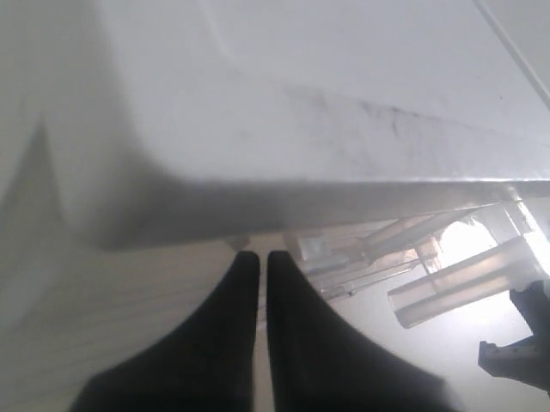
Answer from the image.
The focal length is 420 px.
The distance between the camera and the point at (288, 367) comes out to 6.8 cm.
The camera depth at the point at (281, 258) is 10.9 cm.
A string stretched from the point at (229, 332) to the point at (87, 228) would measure 2.9 cm.
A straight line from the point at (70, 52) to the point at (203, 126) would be 2.2 cm long.
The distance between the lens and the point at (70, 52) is 6.3 cm.
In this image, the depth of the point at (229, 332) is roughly 7.3 cm.
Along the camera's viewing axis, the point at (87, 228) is 6.3 cm out.
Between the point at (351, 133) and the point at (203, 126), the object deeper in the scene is the point at (351, 133).
